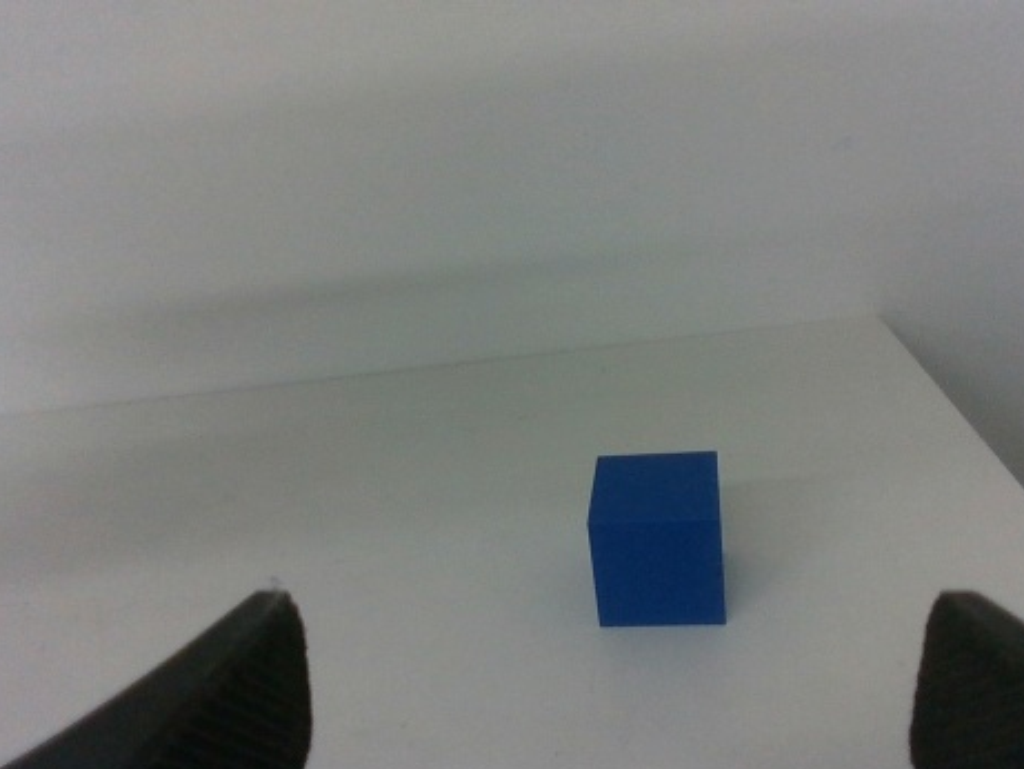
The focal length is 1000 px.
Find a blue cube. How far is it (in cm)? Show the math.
Location: (656, 541)
Edge pixels: (651, 453), (659, 624)
Span in the image = √((659 - 651)² + (624 - 453)²) = 171 px
Real span ≈ 6.7 cm
Depth = focal length · real span / span in the image = 1000 · 6.7 / 171 = 39.2 cm
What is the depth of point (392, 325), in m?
0.632
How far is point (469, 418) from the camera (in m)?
0.577
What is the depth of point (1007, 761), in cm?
9.7
